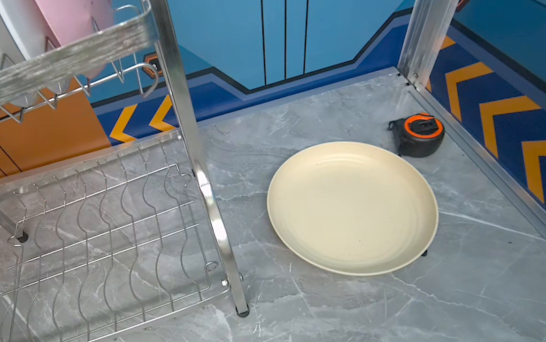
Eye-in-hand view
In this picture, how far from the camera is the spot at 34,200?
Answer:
It's 0.485 meters away.
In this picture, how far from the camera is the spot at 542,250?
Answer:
It's 0.431 meters away.
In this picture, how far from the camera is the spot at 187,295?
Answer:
It's 0.383 meters away.
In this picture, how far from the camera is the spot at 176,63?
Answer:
It's 0.213 meters away.
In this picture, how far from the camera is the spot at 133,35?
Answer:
It's 0.125 meters away.
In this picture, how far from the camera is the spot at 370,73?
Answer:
It's 0.680 meters away.
